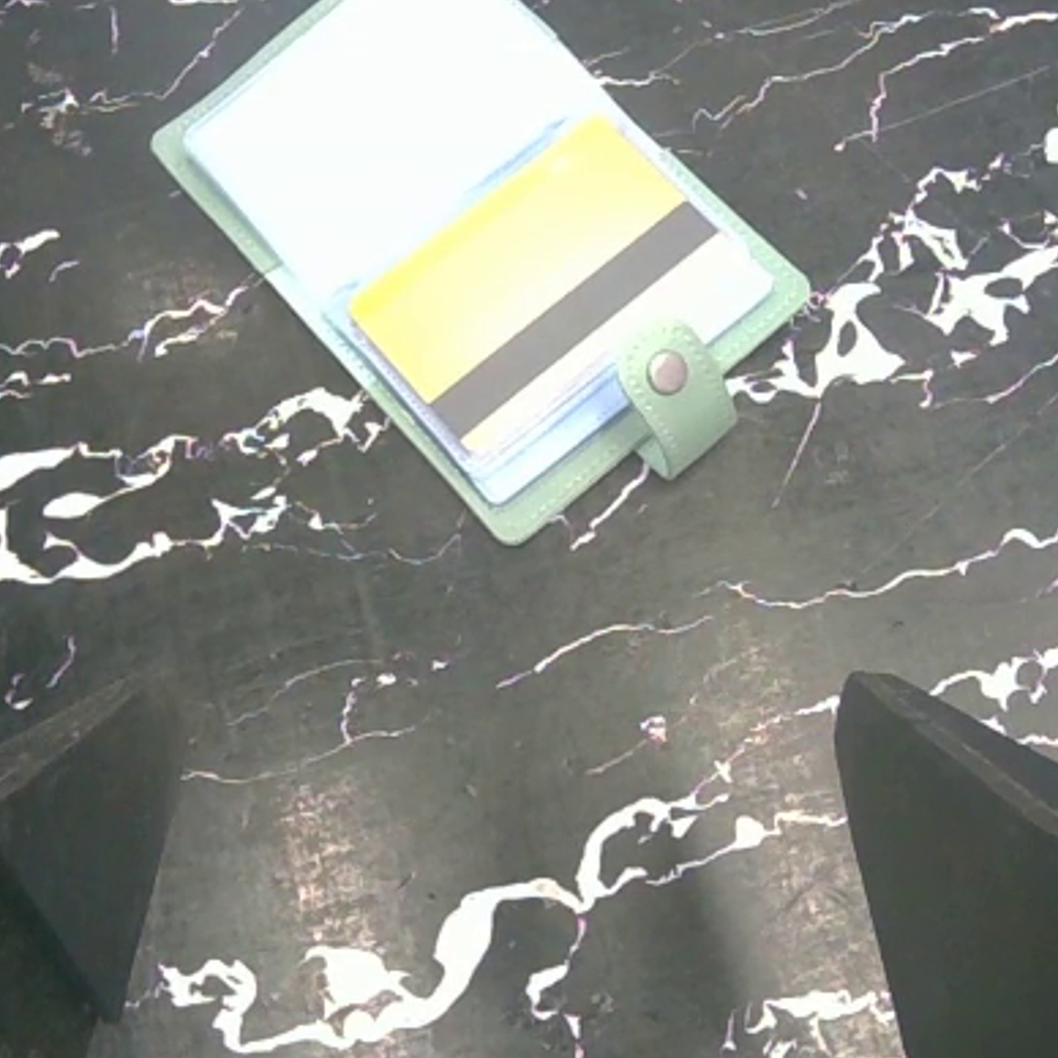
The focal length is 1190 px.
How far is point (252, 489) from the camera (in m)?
0.306
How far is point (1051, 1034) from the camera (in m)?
0.090
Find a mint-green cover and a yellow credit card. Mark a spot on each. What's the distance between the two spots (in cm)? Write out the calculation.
Mint-green cover: pixel (516, 519), depth ≈ 29.2 cm
Yellow credit card: pixel (582, 254), depth ≈ 30.3 cm
Difference across the image ≈ 7.0 cm
Depth difference = 30.3 - 29.2 = 1.1 cm
Distance = √(difference across the image² + depth difference²) = √(7.0² + 1.1²) = 7.1 cm
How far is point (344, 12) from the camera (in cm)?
32.4
